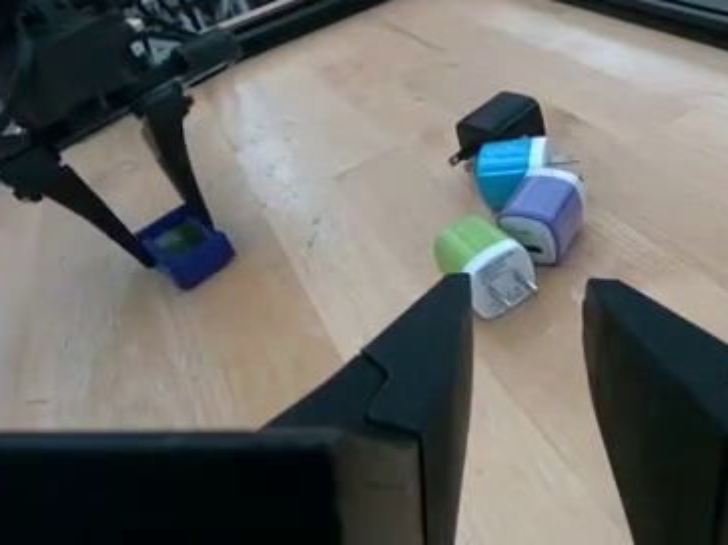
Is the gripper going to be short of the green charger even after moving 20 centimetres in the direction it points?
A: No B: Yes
A
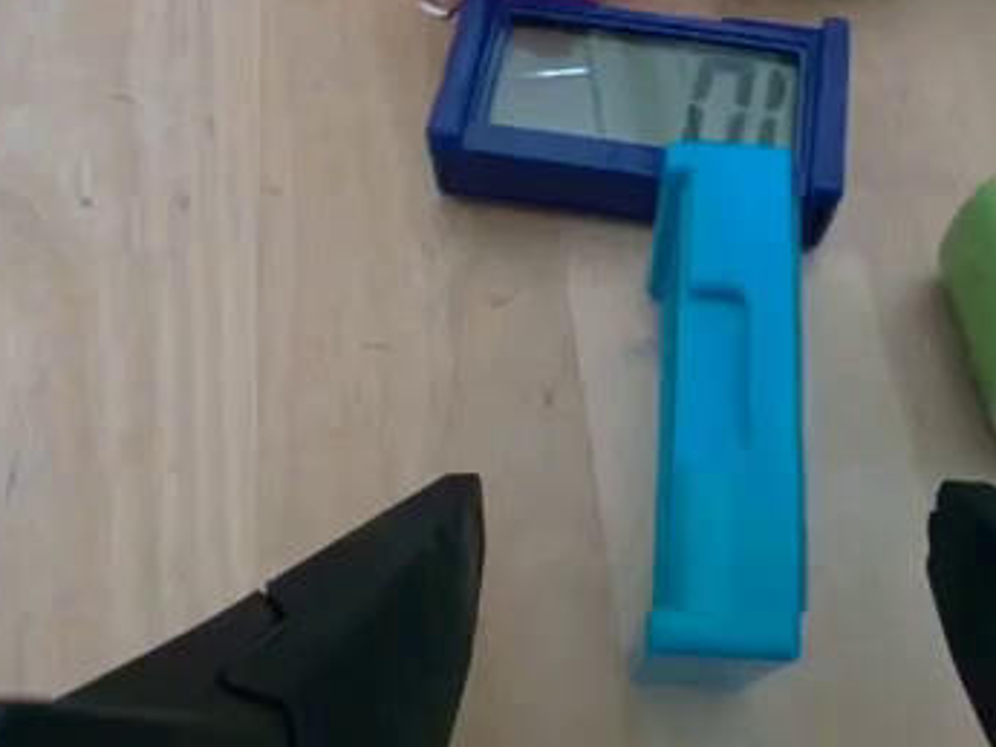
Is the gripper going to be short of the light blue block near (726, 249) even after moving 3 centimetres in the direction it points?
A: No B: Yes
A
